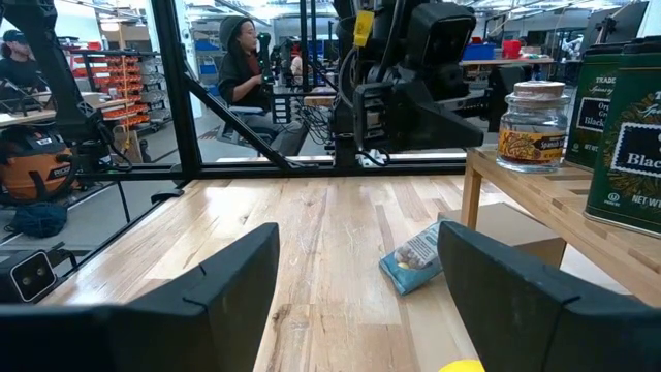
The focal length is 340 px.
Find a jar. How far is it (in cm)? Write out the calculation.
Position in the image: (533, 120)
Endpoints: (527, 171), (539, 82)
Size in pixels = sqrt((539 - 527)^2 + (171 - 82)^2) = 90 px
True size: about 6.1 cm
Depth = focal length * true size / size in pixels = 340 * 6.1 / 90 = 23.0 cm
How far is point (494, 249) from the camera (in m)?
0.084
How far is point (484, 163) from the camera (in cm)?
28.7
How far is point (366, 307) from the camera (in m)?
0.372
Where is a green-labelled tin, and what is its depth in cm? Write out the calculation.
Position in the image: (625, 190)
Endpoints: (623, 50), (623, 226)
Size in pixels = 226 - 50 = 176 px
True size: about 8.1 cm
Depth = focal length * true size / size in pixels = 340 * 8.1 / 176 = 15.6 cm
